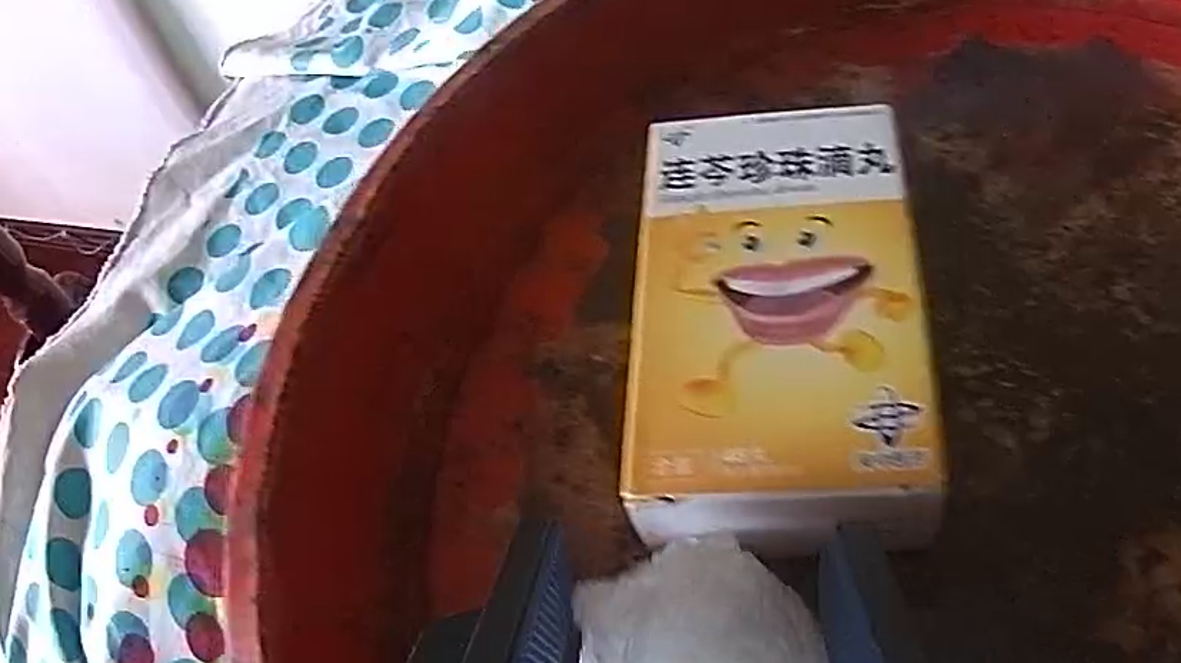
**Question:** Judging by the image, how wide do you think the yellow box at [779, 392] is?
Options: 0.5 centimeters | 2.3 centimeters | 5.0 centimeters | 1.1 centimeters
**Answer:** 5.0 centimeters

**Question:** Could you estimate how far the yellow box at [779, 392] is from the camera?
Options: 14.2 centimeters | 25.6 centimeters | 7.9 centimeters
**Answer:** 14.2 centimeters

